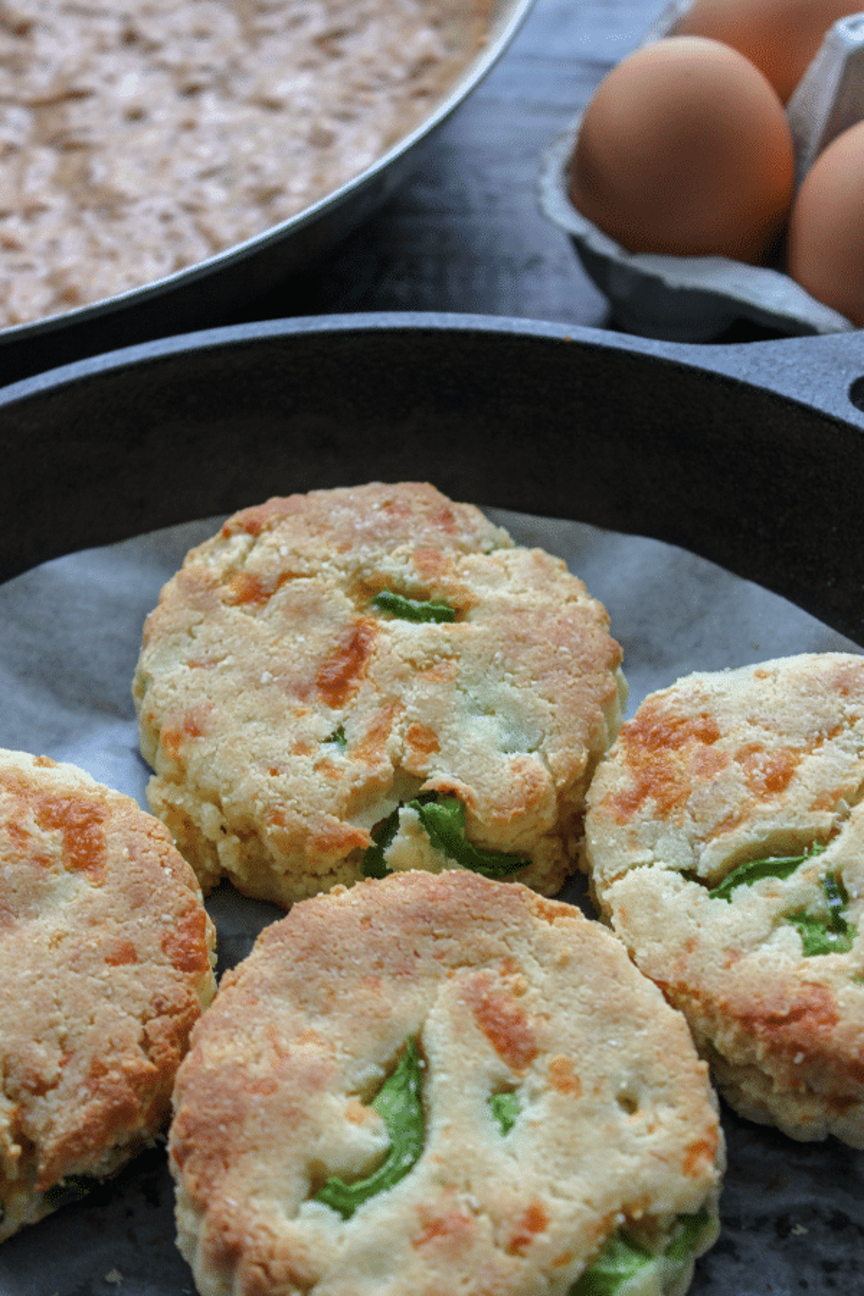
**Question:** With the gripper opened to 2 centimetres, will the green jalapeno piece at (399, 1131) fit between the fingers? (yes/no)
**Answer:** yes

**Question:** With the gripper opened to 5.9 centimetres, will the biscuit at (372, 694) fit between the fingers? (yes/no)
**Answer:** no

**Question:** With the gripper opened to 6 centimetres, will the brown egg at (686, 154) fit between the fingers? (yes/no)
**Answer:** yes

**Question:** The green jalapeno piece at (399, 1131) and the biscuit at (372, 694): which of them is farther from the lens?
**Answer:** the biscuit

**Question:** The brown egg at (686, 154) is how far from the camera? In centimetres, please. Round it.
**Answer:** 38 centimetres

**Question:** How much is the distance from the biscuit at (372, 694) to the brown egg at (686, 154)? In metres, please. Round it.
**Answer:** 0.15 metres

